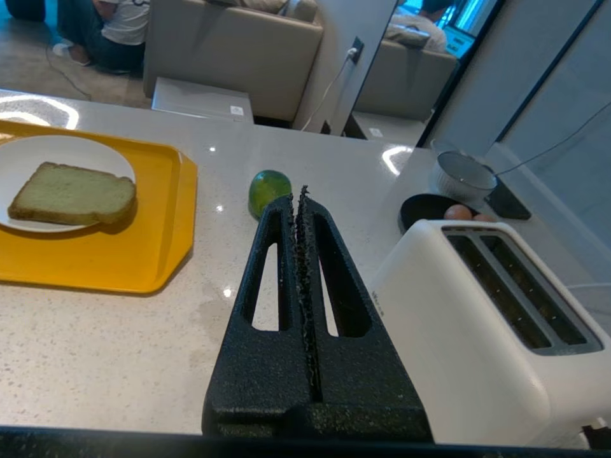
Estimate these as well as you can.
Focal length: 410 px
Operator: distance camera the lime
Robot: 22.9 inches or so.
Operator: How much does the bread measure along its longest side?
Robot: I make the bread about 5.4 inches.
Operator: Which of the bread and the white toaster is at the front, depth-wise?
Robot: The white toaster is nearer.
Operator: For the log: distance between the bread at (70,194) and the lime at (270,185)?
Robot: Around 10.4 inches, point to point.
